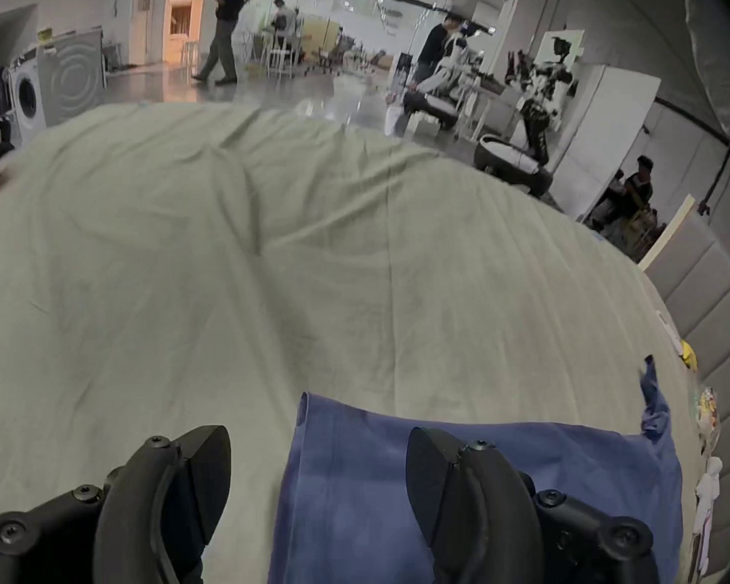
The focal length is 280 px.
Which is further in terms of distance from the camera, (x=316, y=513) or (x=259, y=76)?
(x=259, y=76)

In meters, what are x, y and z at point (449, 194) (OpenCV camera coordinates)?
(0.143, -0.159, 0.447)

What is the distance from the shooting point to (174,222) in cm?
22.5

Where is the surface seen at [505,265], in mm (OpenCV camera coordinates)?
(184, -35, 349)

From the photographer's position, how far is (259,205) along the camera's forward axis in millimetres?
278

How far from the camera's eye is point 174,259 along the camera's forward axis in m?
0.197

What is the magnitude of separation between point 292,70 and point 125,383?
5360 mm

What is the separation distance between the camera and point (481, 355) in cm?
23.1

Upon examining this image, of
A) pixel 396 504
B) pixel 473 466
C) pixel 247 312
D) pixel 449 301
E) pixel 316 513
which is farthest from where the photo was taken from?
pixel 449 301

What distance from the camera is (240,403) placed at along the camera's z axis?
145 mm

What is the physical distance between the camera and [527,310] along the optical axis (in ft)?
0.990

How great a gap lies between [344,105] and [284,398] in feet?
12.175

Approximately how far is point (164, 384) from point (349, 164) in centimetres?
38.9

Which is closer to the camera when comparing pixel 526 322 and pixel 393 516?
pixel 393 516

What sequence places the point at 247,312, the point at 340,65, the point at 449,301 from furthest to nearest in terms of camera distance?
the point at 340,65
the point at 449,301
the point at 247,312

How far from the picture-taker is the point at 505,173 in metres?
2.097

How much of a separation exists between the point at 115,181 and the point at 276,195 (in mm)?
216

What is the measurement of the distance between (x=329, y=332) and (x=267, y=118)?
51.4 cm

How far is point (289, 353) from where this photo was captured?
0.178 m

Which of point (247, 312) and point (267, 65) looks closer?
point (247, 312)

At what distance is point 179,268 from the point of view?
192 millimetres

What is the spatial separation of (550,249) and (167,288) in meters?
0.566

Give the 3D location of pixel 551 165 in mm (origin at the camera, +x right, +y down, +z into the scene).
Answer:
(2225, -1463, 2712)
